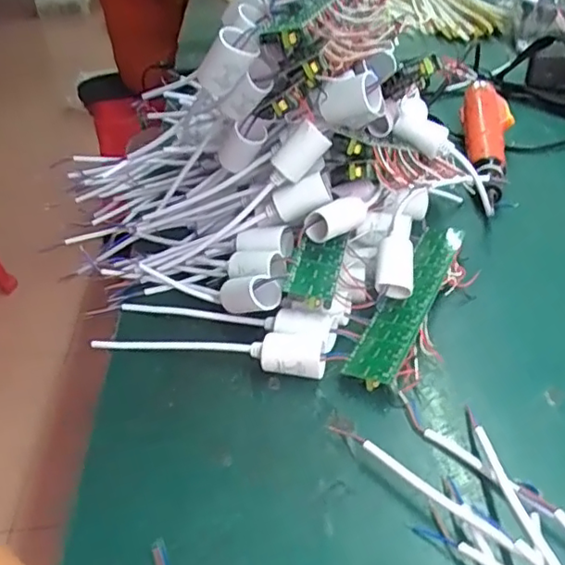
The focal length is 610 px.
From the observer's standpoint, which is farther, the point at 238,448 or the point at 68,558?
the point at 238,448

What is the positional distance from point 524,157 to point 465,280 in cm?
25.7

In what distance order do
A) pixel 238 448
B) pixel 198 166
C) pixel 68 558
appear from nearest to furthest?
1. pixel 68 558
2. pixel 238 448
3. pixel 198 166

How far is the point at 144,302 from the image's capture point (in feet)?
1.76

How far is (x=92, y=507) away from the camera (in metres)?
0.37

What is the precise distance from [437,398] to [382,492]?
3.32 inches

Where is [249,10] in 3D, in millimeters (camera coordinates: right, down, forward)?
(-25, -205, 457)

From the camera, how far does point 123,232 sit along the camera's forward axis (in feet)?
2.09

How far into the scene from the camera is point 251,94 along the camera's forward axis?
465 mm

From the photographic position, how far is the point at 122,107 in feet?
7.09

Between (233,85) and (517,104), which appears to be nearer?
(233,85)

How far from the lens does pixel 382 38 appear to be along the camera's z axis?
51.5cm

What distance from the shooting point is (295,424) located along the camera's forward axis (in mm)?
412

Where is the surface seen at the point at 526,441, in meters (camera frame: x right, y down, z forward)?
(0.158, 0.103, 0.393)

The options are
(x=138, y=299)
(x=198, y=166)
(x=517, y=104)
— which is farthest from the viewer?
(x=517, y=104)

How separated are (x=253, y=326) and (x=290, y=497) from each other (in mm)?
149

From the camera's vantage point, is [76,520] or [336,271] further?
[336,271]

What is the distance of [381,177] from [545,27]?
61.7 centimetres

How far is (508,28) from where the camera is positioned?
3.376 feet

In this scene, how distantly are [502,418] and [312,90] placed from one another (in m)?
0.28

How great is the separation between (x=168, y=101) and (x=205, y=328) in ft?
0.92

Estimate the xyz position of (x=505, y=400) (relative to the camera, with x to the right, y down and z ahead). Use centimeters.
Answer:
(15.4, 8.2, 41.9)

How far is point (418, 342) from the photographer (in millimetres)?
452
